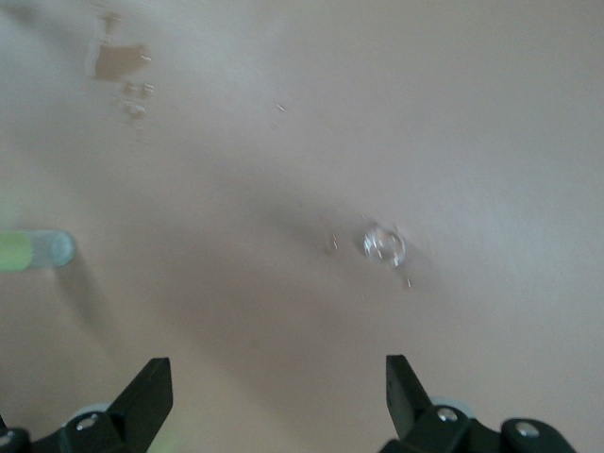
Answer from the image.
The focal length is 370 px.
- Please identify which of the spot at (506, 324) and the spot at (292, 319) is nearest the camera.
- The spot at (506, 324)
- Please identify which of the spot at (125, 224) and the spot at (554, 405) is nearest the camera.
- The spot at (554, 405)
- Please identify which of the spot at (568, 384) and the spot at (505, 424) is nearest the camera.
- The spot at (505, 424)
